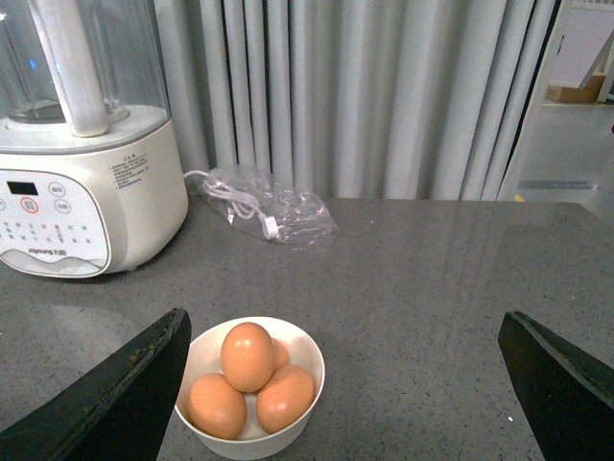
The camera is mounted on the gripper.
What's the lateral misalignment of the round white bowl seen at column 254, row 444 relative to the jaws?
A) left 44 mm
B) right 44 mm
A) left 44 mm

How far ahead, along the approach direction, is the round white bowl seen at column 254, row 444 from the gripper fingers?
A) 158 mm
B) 330 mm
C) 76 mm
D) 690 mm
C) 76 mm

